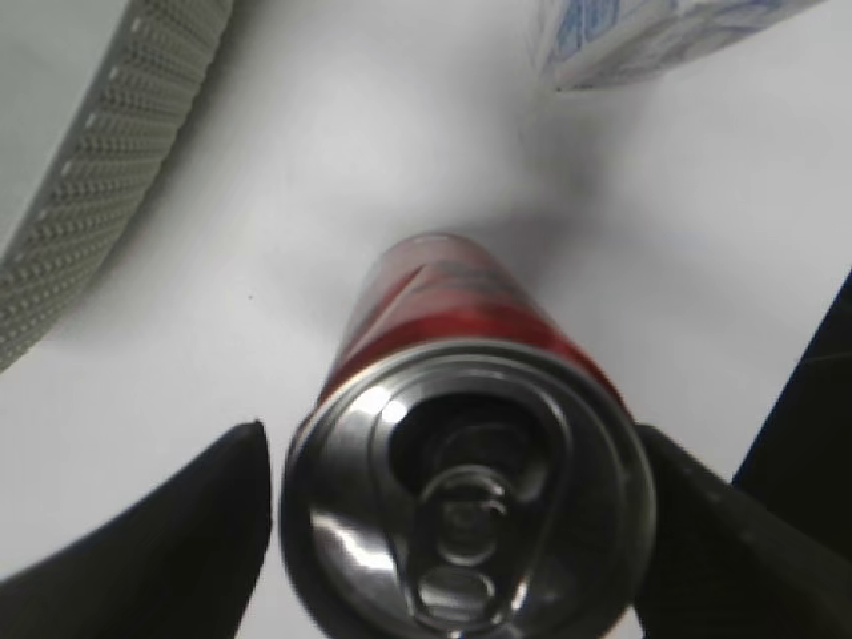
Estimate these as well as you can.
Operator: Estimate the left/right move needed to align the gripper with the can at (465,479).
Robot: Something like 3 mm right.
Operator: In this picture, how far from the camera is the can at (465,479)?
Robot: It's about 87 mm away.
